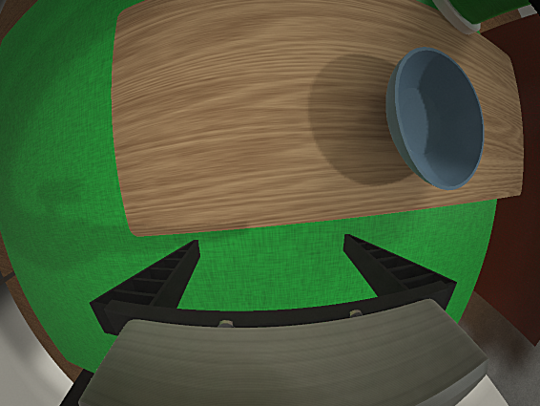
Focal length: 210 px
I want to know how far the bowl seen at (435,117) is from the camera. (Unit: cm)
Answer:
I'd say 15.4 cm.
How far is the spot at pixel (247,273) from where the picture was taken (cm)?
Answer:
Its depth is about 18.6 cm.
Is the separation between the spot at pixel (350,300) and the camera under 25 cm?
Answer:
yes
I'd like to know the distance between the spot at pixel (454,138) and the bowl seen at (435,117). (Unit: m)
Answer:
I'd say 0.028 m.
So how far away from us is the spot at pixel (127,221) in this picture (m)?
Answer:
It's 0.170 m away.
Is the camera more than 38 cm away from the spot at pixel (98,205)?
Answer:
no
